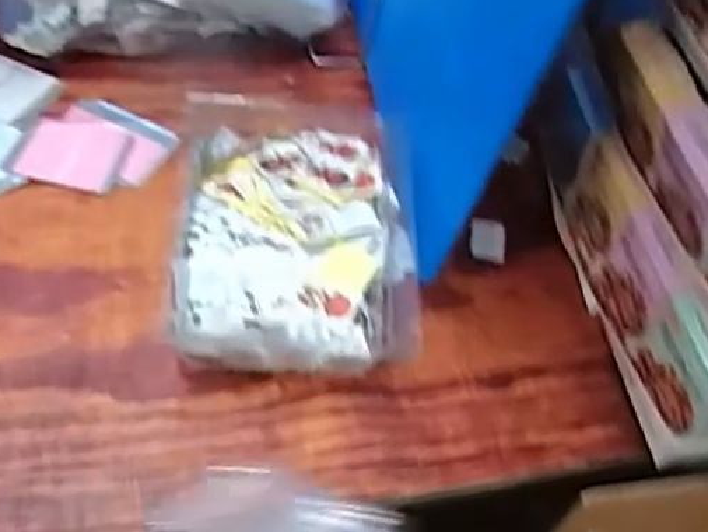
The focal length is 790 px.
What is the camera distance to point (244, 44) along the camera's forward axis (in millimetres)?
671

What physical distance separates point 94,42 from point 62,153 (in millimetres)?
114

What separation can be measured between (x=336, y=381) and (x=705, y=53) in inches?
11.35

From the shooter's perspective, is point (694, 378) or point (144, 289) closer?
point (694, 378)

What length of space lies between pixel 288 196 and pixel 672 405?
0.889 ft

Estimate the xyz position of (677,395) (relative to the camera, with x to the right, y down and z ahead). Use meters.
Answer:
(0.188, 0.075, 0.477)

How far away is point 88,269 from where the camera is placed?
0.55 meters

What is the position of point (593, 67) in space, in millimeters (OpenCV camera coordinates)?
(160, -133, 537)

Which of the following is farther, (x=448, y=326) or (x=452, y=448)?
(x=448, y=326)

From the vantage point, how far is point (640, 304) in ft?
1.68

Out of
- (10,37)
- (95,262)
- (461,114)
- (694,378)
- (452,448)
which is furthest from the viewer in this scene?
(461,114)

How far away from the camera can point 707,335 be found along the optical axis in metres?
0.45

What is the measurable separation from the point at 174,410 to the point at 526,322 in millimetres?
244

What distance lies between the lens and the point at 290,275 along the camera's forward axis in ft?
1.70

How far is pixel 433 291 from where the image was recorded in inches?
22.76

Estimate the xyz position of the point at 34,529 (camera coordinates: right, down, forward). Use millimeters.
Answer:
(-187, 154, 452)

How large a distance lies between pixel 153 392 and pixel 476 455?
0.21 metres

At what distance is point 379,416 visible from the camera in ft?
1.69

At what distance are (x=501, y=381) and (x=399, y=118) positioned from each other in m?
0.41

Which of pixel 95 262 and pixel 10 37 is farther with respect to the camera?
pixel 10 37

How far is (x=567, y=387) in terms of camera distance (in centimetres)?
54.5

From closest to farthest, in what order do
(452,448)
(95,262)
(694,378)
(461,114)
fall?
(694,378), (452,448), (95,262), (461,114)

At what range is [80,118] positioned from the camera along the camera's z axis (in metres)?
0.62
